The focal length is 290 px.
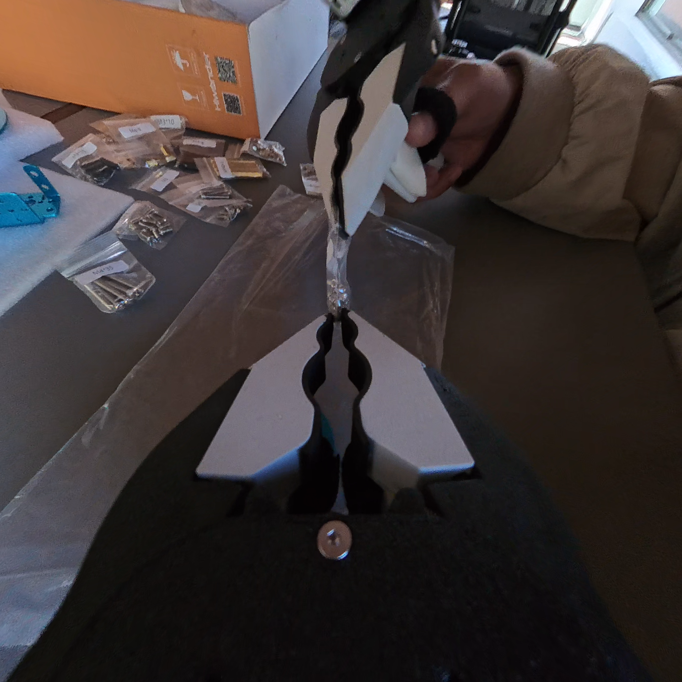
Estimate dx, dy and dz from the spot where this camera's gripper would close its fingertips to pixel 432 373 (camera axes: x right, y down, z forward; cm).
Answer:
(3.0, 2.5, -5.8)

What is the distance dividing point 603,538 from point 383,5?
1.062 feet

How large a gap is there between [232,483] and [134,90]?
1.289ft

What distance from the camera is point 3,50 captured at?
27.1 centimetres

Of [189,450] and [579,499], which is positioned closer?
[189,450]

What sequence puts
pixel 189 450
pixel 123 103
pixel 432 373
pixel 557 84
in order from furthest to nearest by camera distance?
pixel 123 103, pixel 557 84, pixel 432 373, pixel 189 450

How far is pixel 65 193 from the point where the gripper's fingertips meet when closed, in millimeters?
256

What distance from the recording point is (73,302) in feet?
0.609

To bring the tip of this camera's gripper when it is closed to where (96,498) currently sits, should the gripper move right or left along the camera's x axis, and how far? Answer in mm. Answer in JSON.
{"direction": "left", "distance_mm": 115}

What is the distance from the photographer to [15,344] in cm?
16.8

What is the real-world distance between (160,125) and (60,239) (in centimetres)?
16.5

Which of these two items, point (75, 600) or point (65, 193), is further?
point (65, 193)

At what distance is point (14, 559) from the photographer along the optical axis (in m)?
0.120

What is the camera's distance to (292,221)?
0.817ft

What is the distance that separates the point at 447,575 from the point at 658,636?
186 mm

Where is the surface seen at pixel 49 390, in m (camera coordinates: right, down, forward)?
(-0.159, 0.027, 0.157)

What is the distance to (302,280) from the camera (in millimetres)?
217

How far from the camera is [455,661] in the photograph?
3.8cm

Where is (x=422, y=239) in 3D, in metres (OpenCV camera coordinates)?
(0.073, -0.091, 0.256)

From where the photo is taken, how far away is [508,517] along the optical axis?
0.186 feet

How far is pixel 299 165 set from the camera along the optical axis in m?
0.290

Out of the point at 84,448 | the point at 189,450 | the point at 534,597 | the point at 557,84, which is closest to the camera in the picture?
the point at 534,597

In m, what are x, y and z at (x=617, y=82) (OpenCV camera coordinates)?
(0.213, -0.199, 0.220)

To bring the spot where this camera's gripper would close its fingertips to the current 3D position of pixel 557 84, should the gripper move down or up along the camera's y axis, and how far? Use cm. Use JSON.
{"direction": "up", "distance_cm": 18.4}

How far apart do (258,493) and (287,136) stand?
369 millimetres

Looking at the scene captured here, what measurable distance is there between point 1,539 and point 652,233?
494 mm

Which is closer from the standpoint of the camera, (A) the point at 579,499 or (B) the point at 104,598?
(B) the point at 104,598
